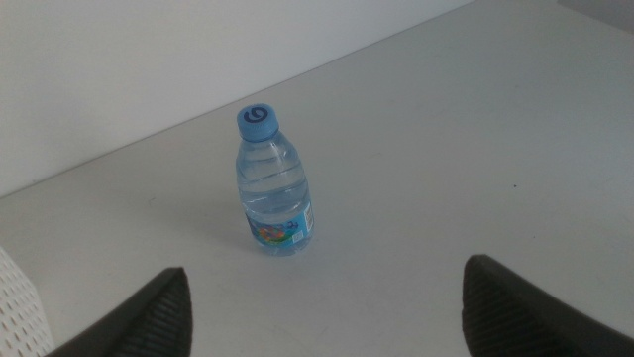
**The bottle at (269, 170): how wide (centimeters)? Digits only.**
5.9

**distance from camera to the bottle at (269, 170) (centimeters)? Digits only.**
37.5

